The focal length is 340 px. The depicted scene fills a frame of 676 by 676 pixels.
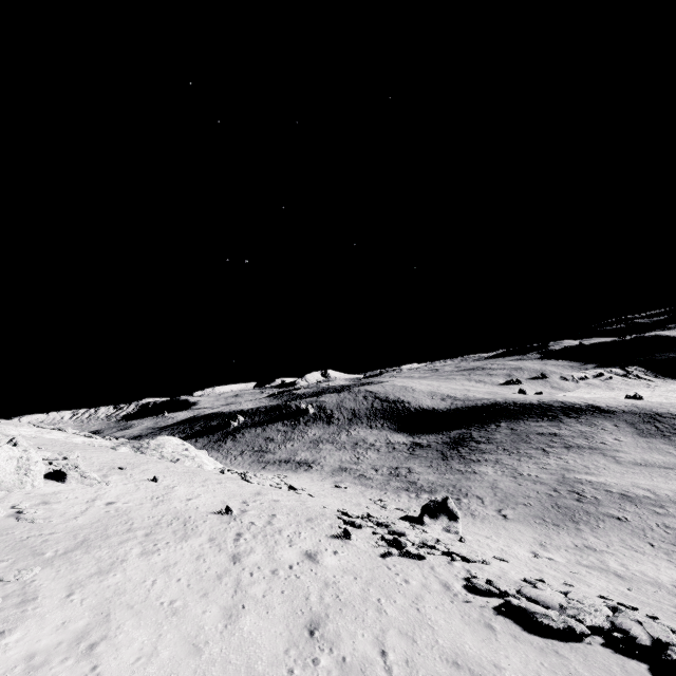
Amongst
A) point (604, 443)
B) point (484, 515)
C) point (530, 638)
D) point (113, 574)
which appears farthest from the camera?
point (604, 443)

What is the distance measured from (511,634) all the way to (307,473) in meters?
49.3

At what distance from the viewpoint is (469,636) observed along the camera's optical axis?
10383 mm

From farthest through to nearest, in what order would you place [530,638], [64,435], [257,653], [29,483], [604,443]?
[604,443] > [64,435] > [29,483] > [530,638] > [257,653]

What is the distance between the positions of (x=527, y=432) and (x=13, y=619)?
214 ft

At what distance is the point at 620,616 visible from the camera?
11898 millimetres

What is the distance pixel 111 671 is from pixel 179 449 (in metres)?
30.2

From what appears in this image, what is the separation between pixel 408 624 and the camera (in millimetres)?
10695

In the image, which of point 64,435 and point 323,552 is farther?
point 64,435

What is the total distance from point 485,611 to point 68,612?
1320cm

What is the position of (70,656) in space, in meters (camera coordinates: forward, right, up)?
(8.07, -6.39, -7.60)

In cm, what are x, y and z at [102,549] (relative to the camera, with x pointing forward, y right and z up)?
(1316, -915, -825)

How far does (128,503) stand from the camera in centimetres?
1844

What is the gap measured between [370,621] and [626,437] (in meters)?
58.6

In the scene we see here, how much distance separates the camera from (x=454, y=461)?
168ft

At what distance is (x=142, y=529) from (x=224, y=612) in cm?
738

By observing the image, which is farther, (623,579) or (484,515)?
(484,515)

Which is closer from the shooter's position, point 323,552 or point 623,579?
point 323,552

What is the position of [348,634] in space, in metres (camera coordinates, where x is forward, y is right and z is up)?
(10.05, 0.30, -8.81)

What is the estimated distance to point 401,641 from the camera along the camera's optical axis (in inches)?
391

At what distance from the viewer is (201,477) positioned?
27.0m

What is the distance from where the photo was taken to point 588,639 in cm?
1093

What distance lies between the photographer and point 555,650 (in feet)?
33.1
